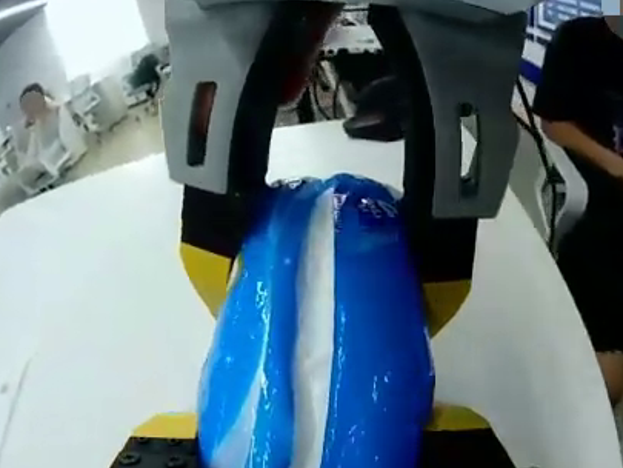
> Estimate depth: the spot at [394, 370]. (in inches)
3.0 inches.
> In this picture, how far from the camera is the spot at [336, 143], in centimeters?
45.4 centimeters.
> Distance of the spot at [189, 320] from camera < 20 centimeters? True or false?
False.
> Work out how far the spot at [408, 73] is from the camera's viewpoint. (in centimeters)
7.7 centimeters.
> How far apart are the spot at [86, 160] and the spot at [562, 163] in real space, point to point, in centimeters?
397.6 centimeters.
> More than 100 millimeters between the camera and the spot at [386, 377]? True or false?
False.
